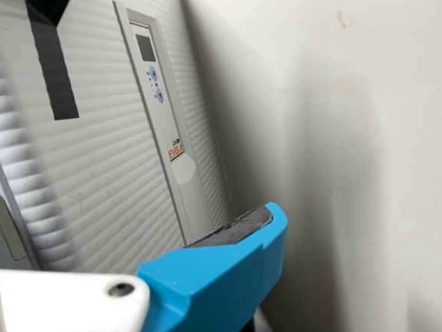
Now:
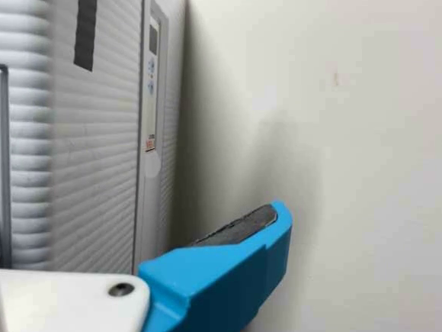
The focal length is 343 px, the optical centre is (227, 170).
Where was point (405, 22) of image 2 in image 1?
out of view
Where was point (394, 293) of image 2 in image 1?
out of view
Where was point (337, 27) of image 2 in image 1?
out of view
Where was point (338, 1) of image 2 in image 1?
out of view
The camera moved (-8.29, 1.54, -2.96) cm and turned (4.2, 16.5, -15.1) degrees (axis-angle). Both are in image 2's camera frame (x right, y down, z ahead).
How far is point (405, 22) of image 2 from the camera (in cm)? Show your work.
Match in image 1: out of view, so can't triangulate
Depth: about 33.7 cm
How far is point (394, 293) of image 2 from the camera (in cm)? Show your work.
Match in image 1: out of view, so can't triangulate
Depth: about 36.6 cm
